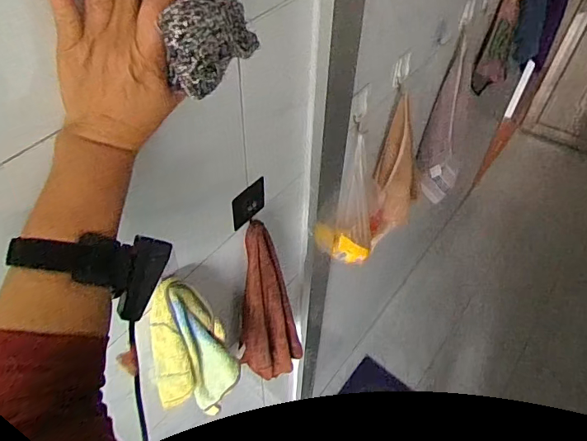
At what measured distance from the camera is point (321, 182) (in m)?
0.812

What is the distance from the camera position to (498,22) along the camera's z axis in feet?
4.179

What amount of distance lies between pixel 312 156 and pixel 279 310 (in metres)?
0.288

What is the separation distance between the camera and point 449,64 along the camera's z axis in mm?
1146

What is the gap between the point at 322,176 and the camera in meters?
0.800

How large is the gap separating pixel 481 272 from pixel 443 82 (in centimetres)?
162.2

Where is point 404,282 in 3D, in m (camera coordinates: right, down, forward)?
(0.549, 0.304, 2.360)

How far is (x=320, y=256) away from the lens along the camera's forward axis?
40.88 inches

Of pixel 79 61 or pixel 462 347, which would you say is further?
pixel 462 347

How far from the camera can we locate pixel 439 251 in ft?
8.578

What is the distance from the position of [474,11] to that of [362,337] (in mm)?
1460

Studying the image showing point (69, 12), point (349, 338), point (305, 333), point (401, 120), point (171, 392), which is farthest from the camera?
point (349, 338)

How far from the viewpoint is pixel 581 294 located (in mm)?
2408

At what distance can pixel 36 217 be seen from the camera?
0.352 metres

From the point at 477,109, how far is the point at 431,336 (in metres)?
1.141

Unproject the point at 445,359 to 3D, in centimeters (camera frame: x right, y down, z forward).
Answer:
(68.8, 62.8, 215.4)

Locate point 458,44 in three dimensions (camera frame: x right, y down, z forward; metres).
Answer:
(0.386, -0.411, 1.113)

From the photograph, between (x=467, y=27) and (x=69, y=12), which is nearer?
(x=69, y=12)

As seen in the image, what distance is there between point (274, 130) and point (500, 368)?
6.239 ft

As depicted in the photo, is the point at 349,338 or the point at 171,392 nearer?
the point at 171,392

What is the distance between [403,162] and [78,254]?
800 millimetres

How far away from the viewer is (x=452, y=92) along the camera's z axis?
118.8 centimetres

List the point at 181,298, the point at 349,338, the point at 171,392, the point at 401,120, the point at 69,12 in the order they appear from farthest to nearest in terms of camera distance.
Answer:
the point at 349,338 > the point at 401,120 > the point at 171,392 > the point at 181,298 > the point at 69,12
